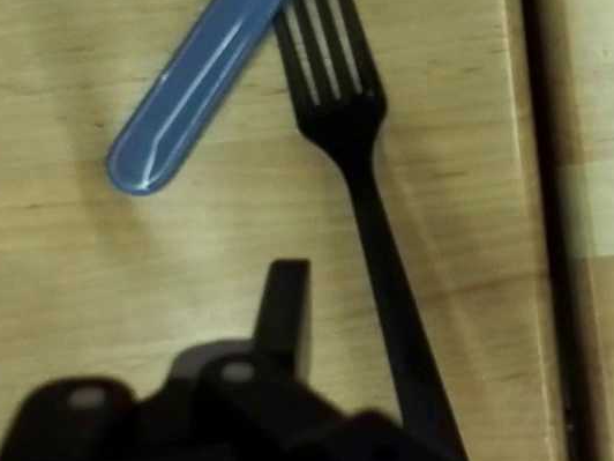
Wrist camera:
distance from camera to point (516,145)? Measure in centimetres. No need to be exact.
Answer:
The camera is 23 centimetres from point (516,145).
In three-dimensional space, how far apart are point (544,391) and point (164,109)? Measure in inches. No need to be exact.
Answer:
I get 5 inches.
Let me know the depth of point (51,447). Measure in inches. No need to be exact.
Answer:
Point (51,447) sits about 4 inches away.
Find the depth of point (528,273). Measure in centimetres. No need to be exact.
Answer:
The camera is 23 centimetres from point (528,273).
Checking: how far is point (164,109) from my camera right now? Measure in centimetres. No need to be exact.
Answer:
23 centimetres or so.
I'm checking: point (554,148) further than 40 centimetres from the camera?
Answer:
nope
